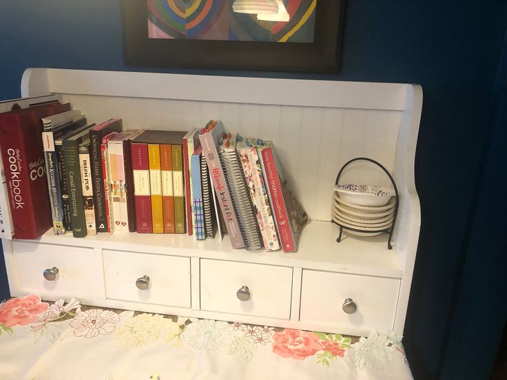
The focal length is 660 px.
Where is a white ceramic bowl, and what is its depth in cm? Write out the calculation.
Pixel: (360, 212)
Edges: (333, 207), (392, 214)
Span in the image = sqrt((392 - 333)^2 + (214 - 207)^2) = 59 px
Real span ≈ 13.1 cm
Depth = focal length * real span / span in the image = 660 * 13.1 / 59 = 146.5 cm
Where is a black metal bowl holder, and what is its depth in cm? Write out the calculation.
Pixel: (395, 206)
Edges: (366, 157), (388, 248)
Span in the image = sqrt((388 - 366)^2 + (248 - 157)^2) = 94 px
Real span ≈ 21.1 cm
Depth = focal length * real span / span in the image = 660 * 21.1 / 94 = 148.1 cm
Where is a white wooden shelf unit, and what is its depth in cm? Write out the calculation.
Pixel: (212, 264)
Edges: (5, 240), (415, 195)
Span in the image = sqrt((415 - 5)^2 + (240 - 195)^2) = 412 px
Real span ≈ 92.4 cm
Depth = focal length * real span / span in the image = 660 * 92.4 / 412 = 148.0 cm
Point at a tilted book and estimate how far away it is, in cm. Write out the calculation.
Pixel: (220, 181)
Edges: (207, 124), (236, 247)
Span in the image = sqrt((236 - 207)^2 + (247 - 124)^2) = 126 px
Real span ≈ 26.7 cm
Depth = focal length * real span / span in the image = 660 * 26.7 / 126 = 139.9 cm
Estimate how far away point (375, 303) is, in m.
1.397
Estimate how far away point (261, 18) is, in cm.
149.3
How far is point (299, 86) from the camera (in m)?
1.521
